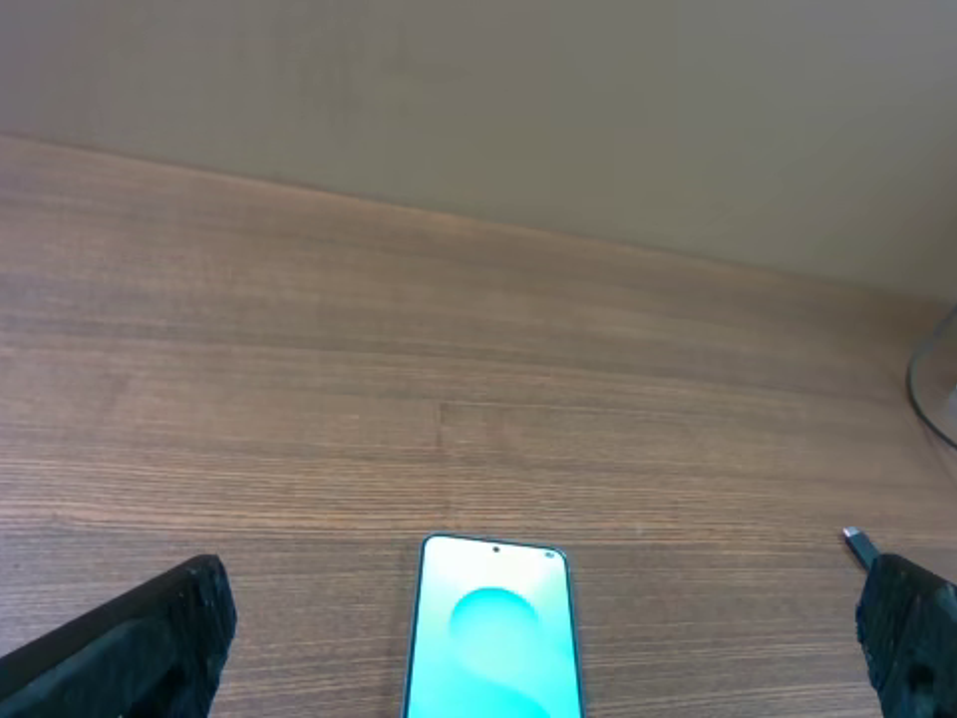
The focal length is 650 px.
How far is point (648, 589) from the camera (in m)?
0.317
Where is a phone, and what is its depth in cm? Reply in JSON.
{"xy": [495, 667], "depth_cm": 25.3}
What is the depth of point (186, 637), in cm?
8.2
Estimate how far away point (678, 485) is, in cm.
38.7
